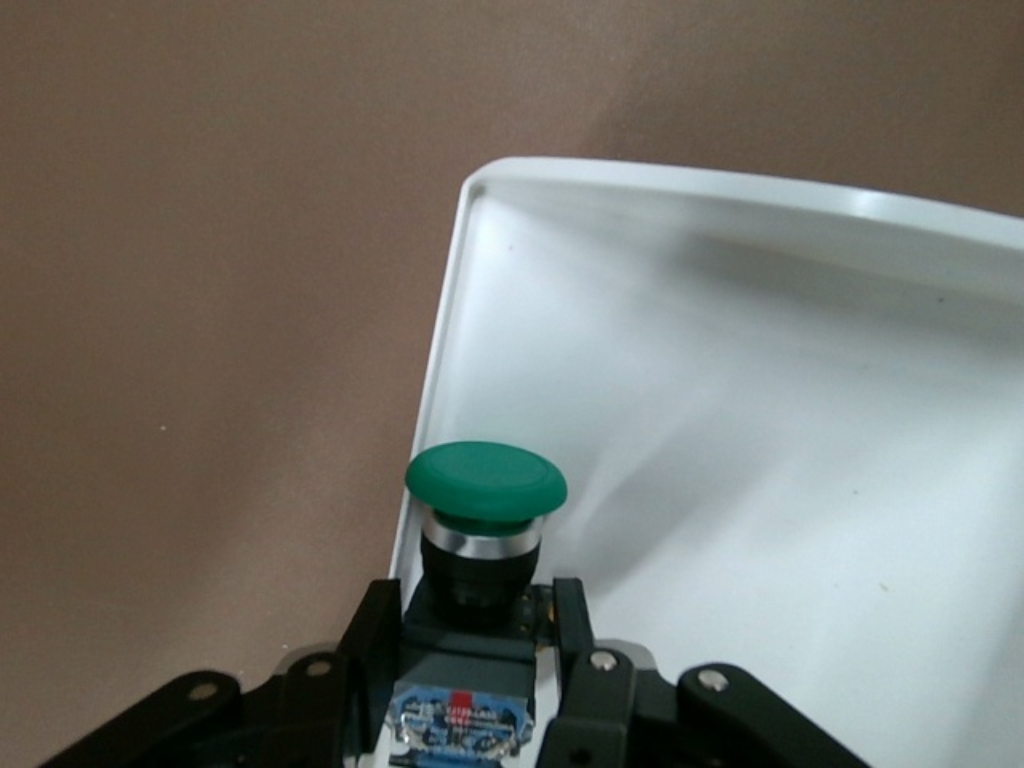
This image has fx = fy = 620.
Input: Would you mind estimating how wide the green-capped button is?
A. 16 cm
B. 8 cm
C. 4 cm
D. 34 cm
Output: C.
